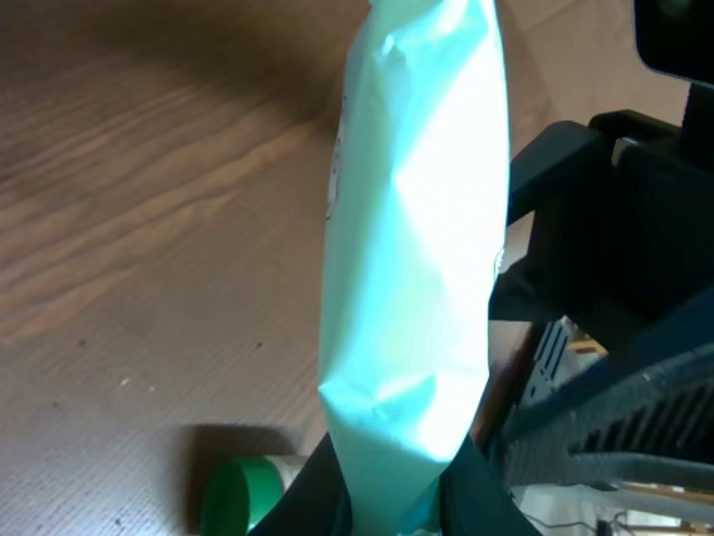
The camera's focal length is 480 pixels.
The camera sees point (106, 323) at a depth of 32.3 centimetres.
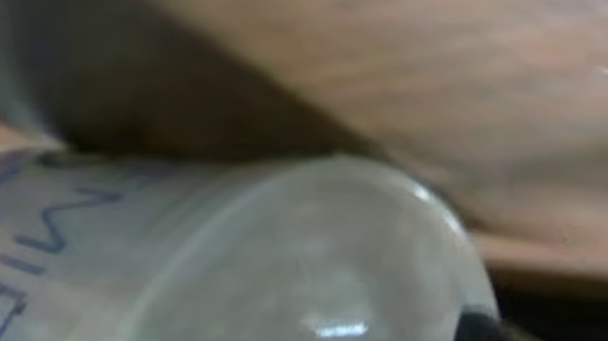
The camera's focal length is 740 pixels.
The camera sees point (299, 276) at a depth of 8.6 centimetres.
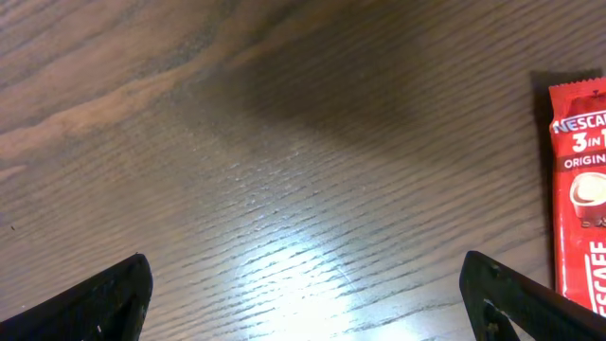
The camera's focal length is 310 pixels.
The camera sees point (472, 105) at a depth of 15.4 centimetres.
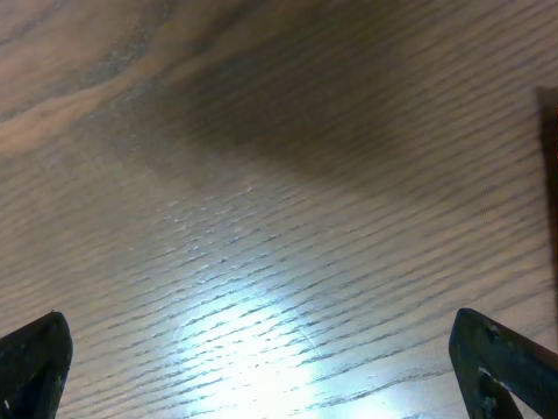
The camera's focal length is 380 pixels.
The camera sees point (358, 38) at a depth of 15.7 centimetres.
